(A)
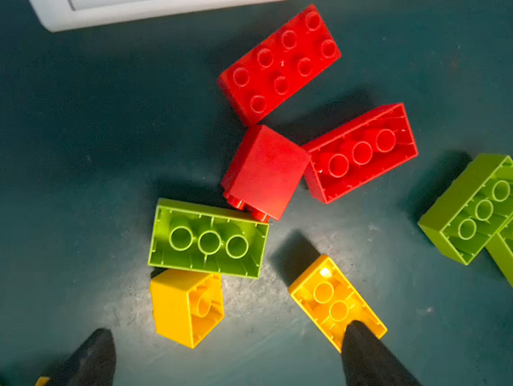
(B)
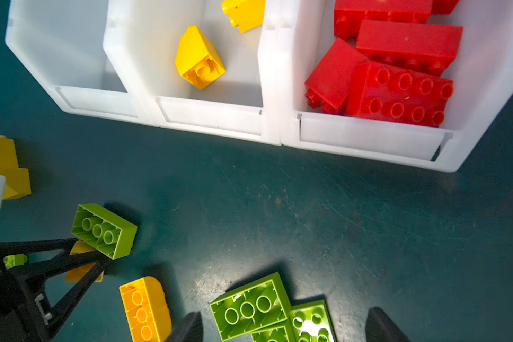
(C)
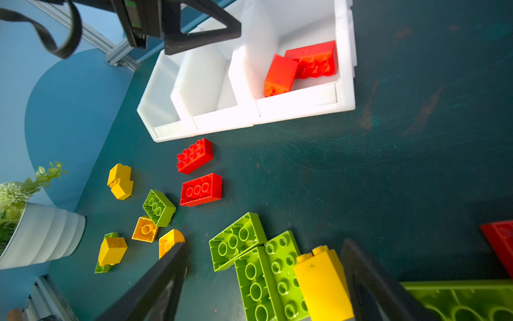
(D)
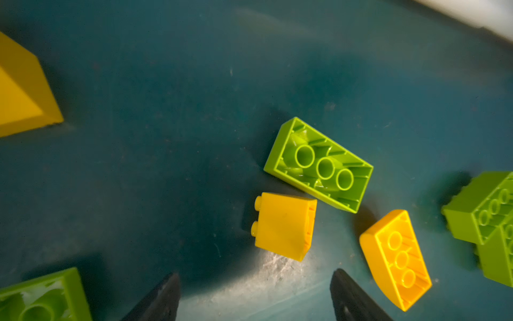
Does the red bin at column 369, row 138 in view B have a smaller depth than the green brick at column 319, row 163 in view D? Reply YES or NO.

NO

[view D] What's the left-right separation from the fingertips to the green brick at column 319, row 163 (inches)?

1.8 inches to the right

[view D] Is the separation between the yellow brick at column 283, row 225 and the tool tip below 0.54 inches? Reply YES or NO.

NO

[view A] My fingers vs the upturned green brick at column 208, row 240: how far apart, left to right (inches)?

0.3 inches to the left

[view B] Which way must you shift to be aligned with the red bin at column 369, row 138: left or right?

Right

